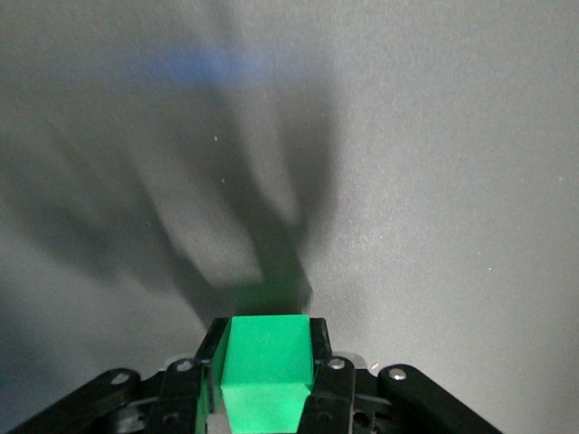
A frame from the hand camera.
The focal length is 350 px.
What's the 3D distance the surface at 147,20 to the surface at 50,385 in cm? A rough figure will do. 18 centimetres.
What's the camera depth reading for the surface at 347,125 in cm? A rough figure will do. 12 centimetres.
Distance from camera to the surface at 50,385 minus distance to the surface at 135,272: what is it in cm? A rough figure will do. 3 centimetres.
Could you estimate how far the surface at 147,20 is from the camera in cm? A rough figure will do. 10 centimetres.
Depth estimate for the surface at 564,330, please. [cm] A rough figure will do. 19 centimetres.
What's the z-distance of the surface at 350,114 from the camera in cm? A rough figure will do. 12 centimetres.
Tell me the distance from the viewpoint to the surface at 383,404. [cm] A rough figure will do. 10 centimetres.
